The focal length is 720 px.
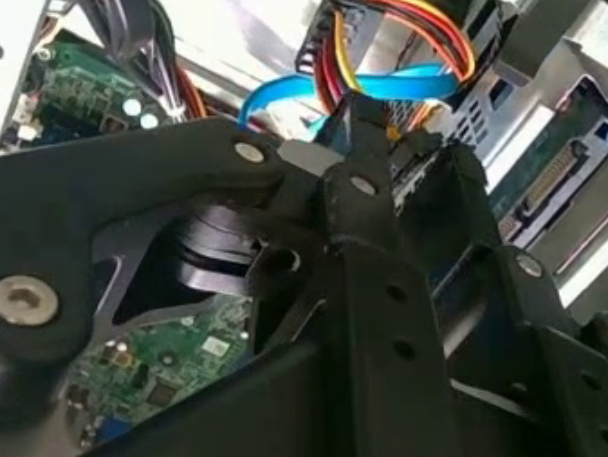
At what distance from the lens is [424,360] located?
0.266 feet

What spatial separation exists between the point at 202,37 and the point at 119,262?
251 mm

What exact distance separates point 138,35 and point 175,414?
0.159 meters

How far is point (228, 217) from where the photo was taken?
10.5 cm

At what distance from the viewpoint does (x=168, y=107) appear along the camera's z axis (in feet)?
0.867

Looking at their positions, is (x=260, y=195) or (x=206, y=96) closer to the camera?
(x=260, y=195)

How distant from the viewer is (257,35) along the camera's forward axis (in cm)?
32.4

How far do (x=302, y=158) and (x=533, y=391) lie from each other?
52 mm

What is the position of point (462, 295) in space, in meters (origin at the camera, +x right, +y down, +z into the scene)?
(0.028, 0.012, 0.123)

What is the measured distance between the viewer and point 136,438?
0.067 meters

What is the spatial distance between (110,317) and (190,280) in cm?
1.4

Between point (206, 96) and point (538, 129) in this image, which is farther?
point (206, 96)

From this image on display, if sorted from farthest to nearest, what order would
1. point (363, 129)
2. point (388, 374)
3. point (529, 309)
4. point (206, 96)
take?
point (206, 96) → point (363, 129) → point (529, 309) → point (388, 374)

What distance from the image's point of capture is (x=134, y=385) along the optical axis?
436 millimetres

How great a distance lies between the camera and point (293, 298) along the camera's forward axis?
0.110 meters

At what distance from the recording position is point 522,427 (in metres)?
0.088

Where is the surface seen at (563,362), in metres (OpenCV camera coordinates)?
(0.034, 0.018, 0.093)

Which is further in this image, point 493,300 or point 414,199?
point 414,199

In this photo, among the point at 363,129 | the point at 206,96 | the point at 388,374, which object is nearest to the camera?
the point at 388,374

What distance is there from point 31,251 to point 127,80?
26.0 cm

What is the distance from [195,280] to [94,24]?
0.493 ft

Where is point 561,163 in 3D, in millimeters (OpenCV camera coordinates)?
(66, -17, 180)

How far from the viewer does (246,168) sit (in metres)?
0.108
